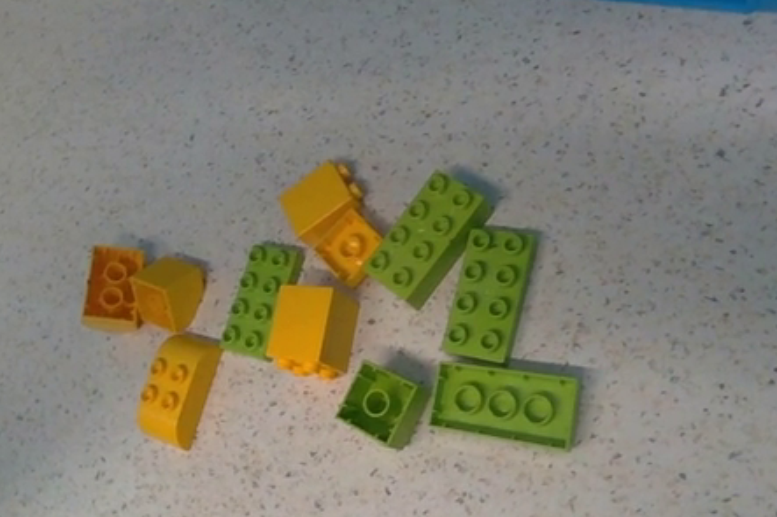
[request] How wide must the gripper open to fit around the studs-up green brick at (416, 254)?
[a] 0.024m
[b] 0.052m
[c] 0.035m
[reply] c
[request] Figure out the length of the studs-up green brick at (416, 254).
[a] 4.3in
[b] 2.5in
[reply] b
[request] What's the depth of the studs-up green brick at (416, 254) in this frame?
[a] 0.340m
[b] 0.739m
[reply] a
